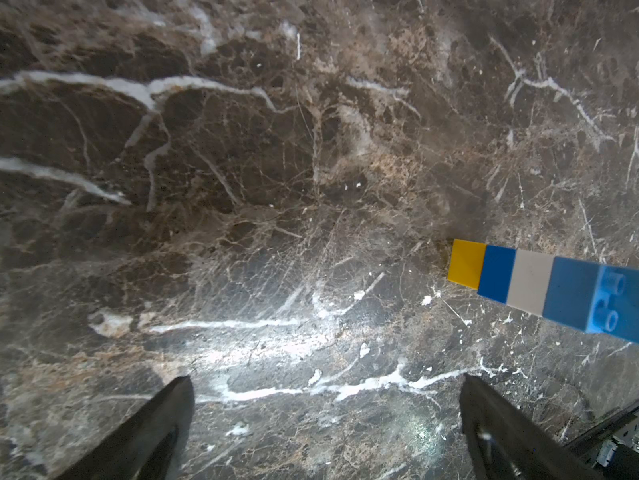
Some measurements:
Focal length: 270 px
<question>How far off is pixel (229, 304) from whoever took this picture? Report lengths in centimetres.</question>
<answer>15.2 centimetres or so.</answer>
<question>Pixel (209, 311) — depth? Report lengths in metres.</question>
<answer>It's roughly 0.148 metres from the lens.</answer>
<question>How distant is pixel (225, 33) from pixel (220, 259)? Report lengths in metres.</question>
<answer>They're about 0.107 metres apart.</answer>
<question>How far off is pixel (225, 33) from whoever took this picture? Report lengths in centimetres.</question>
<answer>It's about 13.4 centimetres away.</answer>
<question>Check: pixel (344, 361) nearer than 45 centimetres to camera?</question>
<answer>yes</answer>
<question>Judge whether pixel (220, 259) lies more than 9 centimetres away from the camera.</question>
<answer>yes</answer>
